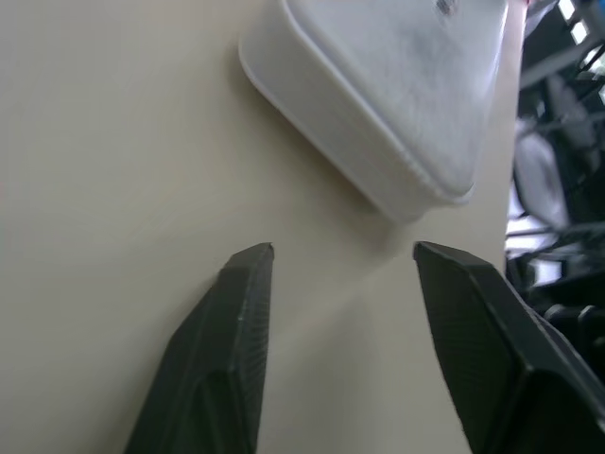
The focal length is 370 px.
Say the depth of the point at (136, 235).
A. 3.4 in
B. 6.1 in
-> A
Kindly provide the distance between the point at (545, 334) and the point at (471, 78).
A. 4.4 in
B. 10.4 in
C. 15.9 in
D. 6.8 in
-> A
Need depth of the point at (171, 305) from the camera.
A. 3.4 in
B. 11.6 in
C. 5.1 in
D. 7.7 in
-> A
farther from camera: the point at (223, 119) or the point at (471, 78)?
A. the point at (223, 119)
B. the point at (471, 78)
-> B
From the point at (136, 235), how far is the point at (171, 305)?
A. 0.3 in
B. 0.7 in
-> B
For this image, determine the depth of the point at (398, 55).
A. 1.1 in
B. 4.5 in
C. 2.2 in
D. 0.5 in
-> B
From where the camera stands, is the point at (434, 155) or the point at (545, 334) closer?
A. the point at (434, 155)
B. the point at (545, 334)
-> B
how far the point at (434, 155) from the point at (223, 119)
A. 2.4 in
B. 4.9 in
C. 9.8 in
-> A
